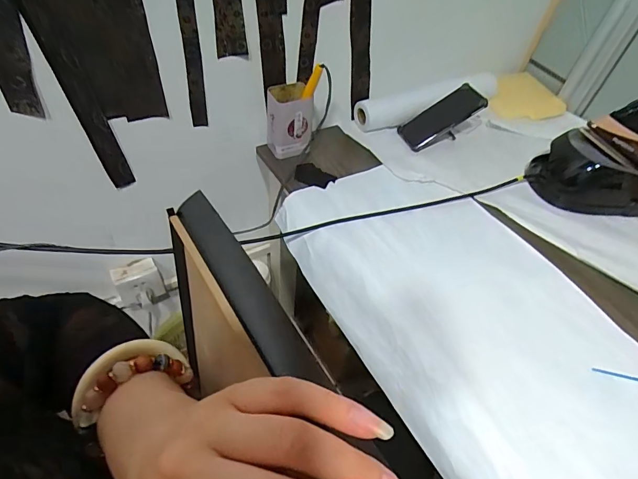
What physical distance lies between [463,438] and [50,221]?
0.770 metres

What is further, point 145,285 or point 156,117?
point 145,285

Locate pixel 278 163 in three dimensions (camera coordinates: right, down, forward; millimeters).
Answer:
(-76, -143, 763)

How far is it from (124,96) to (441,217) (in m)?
0.551

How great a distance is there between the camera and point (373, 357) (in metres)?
0.535

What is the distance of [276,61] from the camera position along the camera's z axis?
0.670 metres

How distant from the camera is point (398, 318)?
0.559m

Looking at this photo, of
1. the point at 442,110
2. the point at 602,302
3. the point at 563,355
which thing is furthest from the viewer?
the point at 442,110

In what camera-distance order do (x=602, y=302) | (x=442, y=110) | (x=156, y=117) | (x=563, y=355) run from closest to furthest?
(x=563, y=355) → (x=602, y=302) → (x=156, y=117) → (x=442, y=110)

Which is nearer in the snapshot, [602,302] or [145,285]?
[602,302]

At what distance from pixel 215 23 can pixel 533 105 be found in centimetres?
74.6

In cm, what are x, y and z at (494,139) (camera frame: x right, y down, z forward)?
(38.4, -21.9, 88.5)

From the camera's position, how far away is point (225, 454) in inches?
5.96

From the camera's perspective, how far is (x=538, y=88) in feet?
3.093

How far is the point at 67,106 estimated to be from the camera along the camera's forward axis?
59.6cm

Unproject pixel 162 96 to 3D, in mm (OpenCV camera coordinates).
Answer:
(-267, -244, 688)

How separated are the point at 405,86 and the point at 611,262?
0.607m

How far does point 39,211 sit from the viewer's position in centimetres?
73.1

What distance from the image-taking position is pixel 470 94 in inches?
33.02

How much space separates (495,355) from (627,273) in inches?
11.51

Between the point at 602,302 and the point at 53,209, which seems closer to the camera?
the point at 602,302

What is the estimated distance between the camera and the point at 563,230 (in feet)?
2.286

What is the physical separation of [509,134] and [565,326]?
488mm
